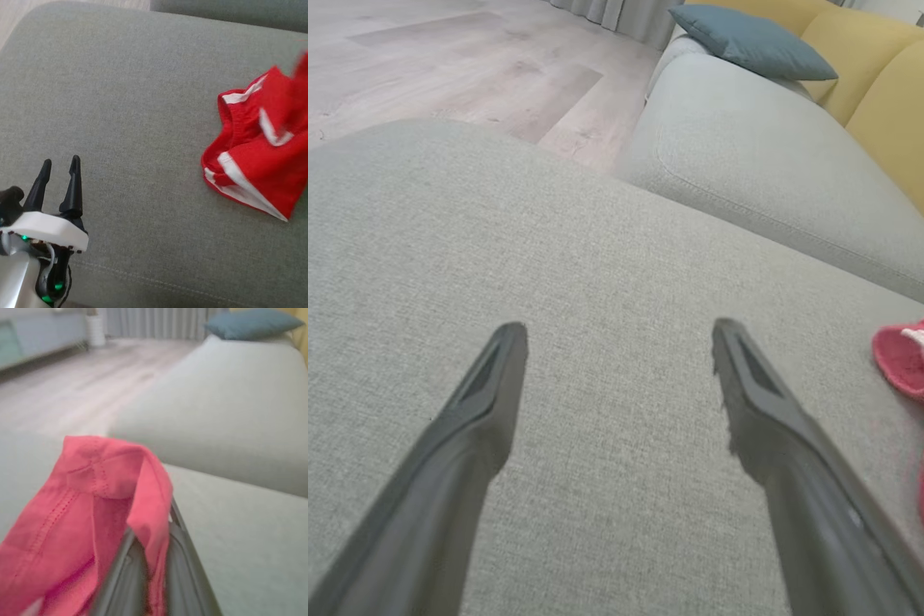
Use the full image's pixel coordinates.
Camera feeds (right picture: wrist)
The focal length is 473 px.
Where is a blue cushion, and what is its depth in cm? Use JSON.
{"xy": [751, 43], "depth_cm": 151.2}
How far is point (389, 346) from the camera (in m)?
0.210
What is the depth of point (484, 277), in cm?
26.4
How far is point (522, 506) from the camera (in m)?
0.178
